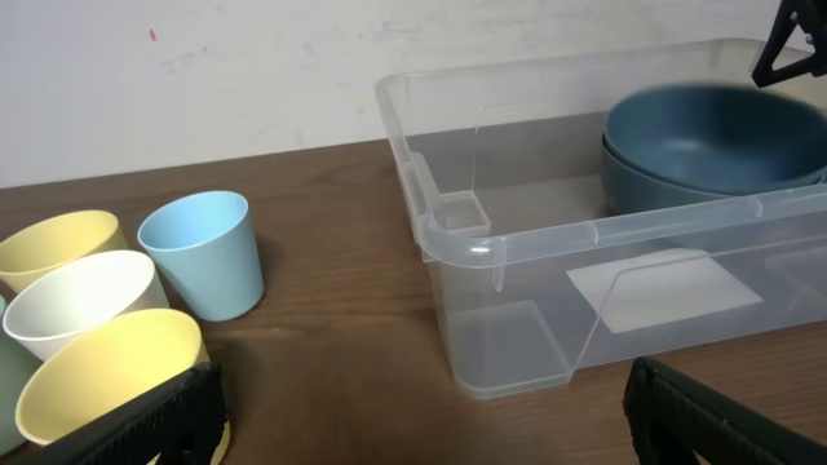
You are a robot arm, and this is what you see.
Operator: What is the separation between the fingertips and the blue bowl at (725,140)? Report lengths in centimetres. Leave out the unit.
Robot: 44.6
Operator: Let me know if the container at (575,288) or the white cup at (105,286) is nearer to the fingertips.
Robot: container
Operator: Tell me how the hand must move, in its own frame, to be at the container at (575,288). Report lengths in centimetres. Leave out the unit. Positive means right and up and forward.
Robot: (8.0, -4.5, 10.6)
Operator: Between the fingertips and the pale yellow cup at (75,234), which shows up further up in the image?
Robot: the pale yellow cup at (75,234)
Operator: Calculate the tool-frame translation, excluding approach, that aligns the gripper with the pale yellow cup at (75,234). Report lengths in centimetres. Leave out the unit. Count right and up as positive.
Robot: (-26.3, -7.0)
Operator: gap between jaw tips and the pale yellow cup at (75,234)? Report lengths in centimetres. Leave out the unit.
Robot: 34.8
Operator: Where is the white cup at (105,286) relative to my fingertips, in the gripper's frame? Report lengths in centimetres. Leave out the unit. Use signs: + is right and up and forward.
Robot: (-21.2, -8.5, 16.7)
